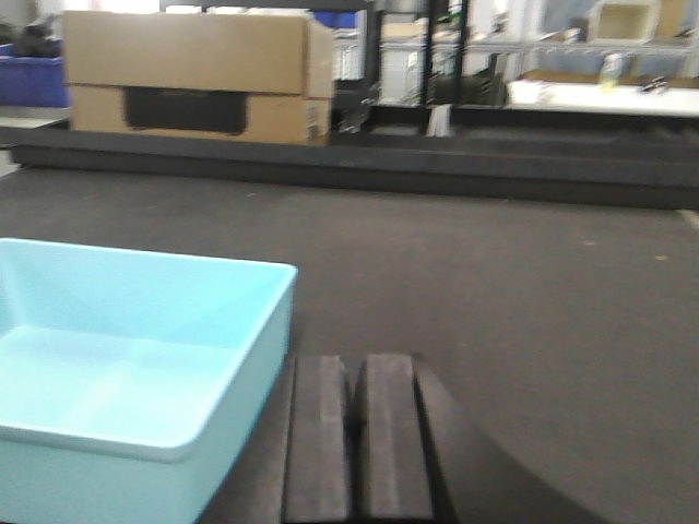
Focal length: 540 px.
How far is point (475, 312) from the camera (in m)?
0.62
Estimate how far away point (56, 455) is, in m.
0.32
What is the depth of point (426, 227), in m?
0.84
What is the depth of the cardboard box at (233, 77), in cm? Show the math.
Real size ≈ 50.7 cm
Edges: (66, 74), (332, 80)
Apparent size = sqrt((332 - 66)^2 + (80 - 74)^2) = 266 px
Depth = focal length * real size / apparent size = 540 * 50.7 / 266 = 102.9 cm
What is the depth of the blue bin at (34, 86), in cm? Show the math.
Real size ≈ 14.4 cm
Edges: (34, 58), (34, 106)
Apparent size = 106 - 58 = 48 px
Depth = focal length * real size / apparent size = 540 * 14.4 / 48 = 162.0 cm
